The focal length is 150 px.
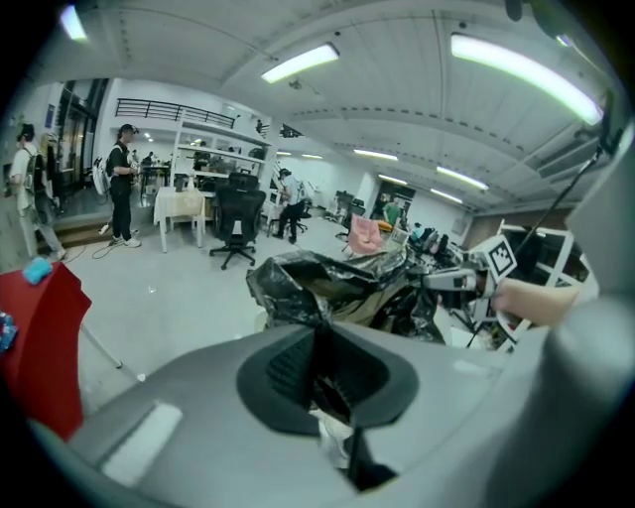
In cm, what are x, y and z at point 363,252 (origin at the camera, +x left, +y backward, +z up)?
(-90.4, -289.0, -5.3)

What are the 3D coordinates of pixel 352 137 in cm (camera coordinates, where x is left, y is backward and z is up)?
(-103.5, -379.0, 335.6)

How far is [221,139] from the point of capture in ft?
19.417

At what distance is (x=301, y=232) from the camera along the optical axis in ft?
12.576

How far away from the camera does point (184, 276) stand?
4.300 ft

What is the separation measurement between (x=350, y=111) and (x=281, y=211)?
8.164 feet

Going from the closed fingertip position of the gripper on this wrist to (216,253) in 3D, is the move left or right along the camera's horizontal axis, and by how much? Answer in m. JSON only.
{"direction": "left", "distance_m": 1.440}

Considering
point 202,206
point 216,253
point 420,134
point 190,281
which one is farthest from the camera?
point 420,134

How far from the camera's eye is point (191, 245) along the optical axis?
1.837 metres

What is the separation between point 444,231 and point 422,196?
1718mm

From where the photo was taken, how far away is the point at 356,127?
3.093 meters

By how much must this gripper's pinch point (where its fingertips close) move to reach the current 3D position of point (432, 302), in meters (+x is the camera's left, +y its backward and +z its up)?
(-0.203, -0.120, -0.044)

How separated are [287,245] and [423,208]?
557.7 cm

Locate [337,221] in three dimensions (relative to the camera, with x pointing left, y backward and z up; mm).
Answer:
(-849, -6296, 1205)

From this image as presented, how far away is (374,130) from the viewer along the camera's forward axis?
2.936 m

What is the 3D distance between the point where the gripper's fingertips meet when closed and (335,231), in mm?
4910

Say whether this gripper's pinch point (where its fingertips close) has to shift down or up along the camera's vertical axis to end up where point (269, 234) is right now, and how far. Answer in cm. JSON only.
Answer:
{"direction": "up", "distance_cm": 37.1}

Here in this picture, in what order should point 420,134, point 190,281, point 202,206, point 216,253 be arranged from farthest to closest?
point 420,134 > point 216,253 > point 202,206 > point 190,281

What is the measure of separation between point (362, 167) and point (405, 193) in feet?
6.543

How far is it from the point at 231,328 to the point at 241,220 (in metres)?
1.090

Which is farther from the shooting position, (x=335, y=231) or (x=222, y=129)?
(x=335, y=231)

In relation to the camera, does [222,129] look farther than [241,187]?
Yes

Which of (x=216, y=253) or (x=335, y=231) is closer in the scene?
(x=216, y=253)

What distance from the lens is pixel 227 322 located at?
1081 millimetres

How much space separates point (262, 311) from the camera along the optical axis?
52.28 inches

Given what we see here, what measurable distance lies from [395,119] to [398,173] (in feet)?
11.941

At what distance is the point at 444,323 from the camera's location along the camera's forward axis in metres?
1.865
